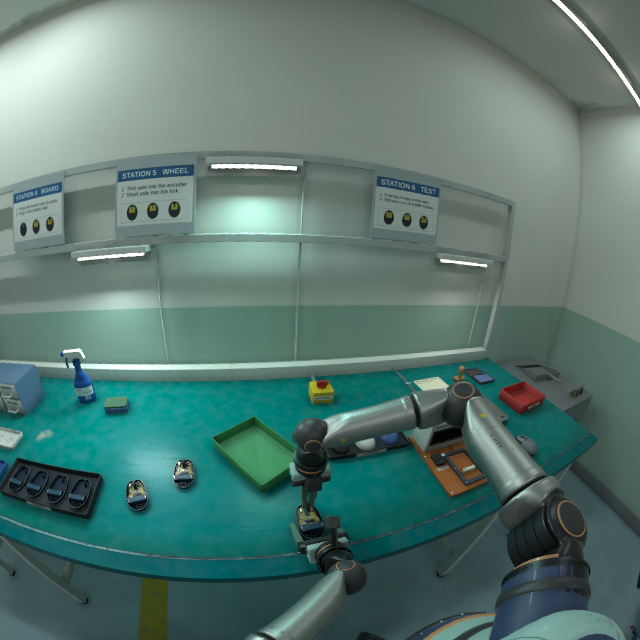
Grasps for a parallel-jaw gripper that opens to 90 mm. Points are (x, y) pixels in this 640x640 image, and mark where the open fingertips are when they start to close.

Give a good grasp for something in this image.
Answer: [[168, 478], [199, 473]]

